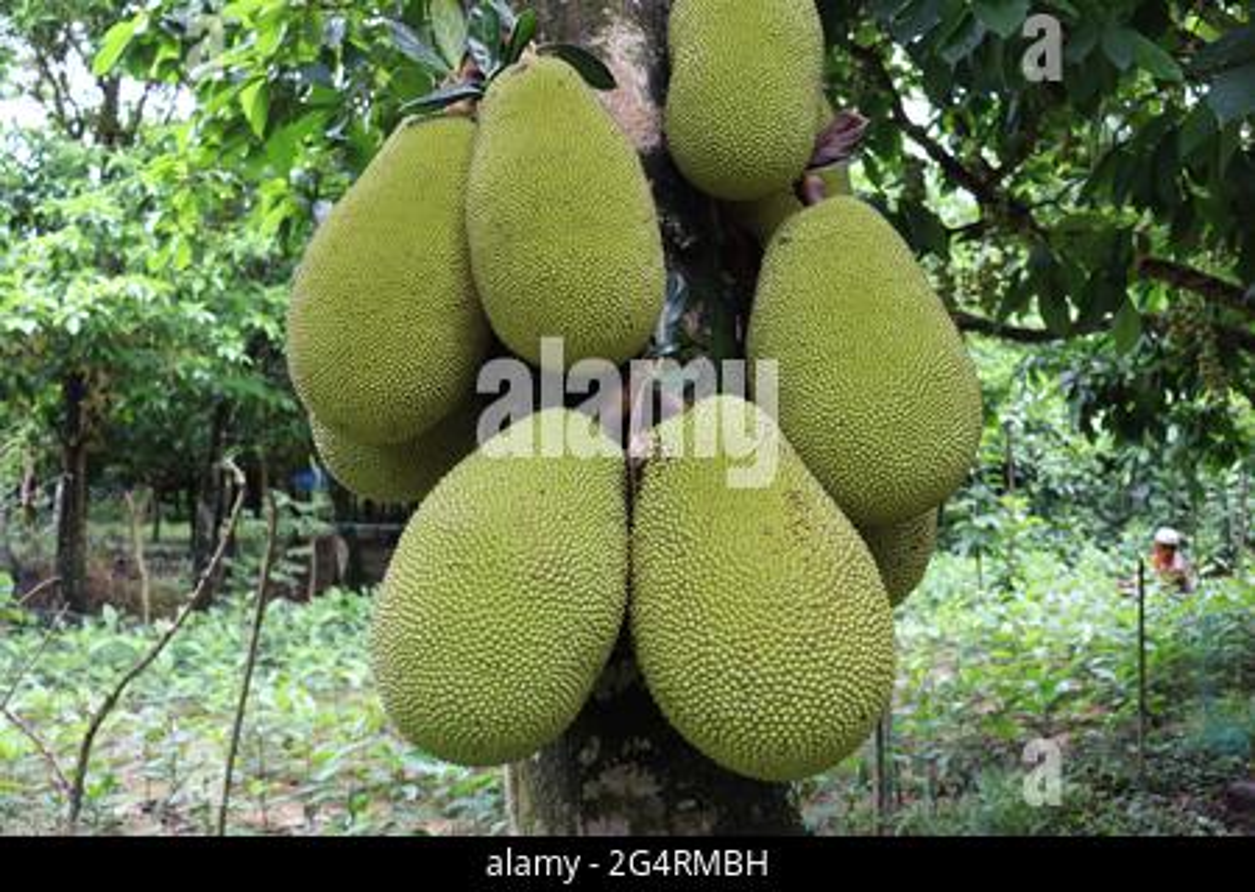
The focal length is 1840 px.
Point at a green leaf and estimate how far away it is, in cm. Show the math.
Pixel: (584, 65)
Endpoints: (550, 45), (617, 85)
Size in the image = sqrt((617 - 550)^2 + (85 - 45)^2) = 78 px
Actual size: about 9.2 cm
Depth = focal length * actual size / size in the image = 1840 * 9.2 / 78 = 217.0 cm
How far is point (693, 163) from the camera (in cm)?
219.4
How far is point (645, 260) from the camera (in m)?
2.036
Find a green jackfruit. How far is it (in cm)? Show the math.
Pixel: (754, 603)
Endpoints: (693, 411), (810, 773)
Size in the image = sqrt((810 - 693)^2 + (773 - 411)^2) = 380 px
Actual size: about 38.7 cm
Depth = focal length * actual size / size in the image = 1840 * 38.7 / 380 = 187.4 cm
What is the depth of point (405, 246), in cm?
209.9
